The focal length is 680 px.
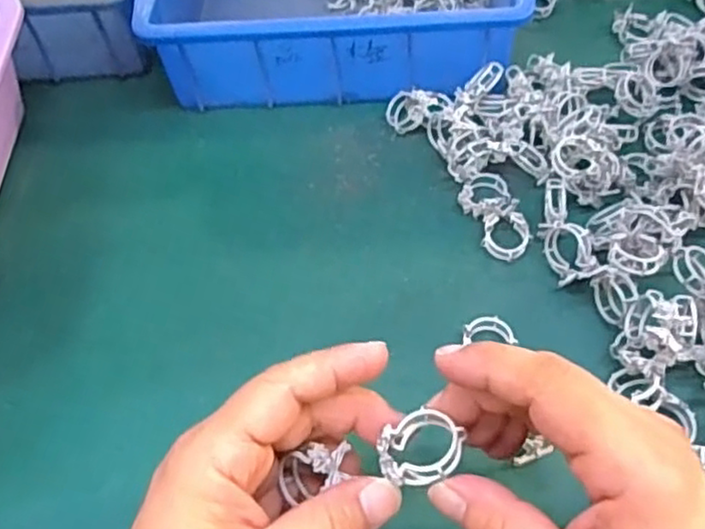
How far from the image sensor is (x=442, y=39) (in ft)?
1.333

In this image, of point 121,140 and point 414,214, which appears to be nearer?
point 414,214

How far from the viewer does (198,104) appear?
0.454 metres

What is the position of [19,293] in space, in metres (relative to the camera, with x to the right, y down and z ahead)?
(-0.188, 0.016, 0.391)

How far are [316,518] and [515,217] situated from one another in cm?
21.3

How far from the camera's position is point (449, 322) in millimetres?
359

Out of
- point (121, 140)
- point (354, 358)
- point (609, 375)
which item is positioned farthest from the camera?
point (121, 140)

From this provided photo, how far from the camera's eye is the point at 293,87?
0.442 metres

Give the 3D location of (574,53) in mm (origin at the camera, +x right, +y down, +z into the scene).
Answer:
(158, -150, 474)

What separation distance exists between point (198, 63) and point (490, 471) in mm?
294

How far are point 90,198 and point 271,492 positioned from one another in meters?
0.248

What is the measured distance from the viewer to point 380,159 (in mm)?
426

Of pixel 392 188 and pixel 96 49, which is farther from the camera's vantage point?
pixel 96 49

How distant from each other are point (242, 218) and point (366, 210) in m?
0.075

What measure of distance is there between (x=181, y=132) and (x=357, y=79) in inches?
4.84

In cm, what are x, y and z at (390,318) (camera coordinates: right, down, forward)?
(2.0, 2.8, 36.3)

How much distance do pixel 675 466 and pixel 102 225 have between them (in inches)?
13.32

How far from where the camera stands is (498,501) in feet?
0.740

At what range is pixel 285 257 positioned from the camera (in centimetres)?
39.2

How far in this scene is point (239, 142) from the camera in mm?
446

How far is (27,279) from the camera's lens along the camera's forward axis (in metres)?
0.397

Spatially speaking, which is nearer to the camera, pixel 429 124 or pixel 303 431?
pixel 303 431

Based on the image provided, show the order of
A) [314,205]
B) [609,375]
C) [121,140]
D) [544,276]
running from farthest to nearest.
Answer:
[121,140]
[314,205]
[544,276]
[609,375]
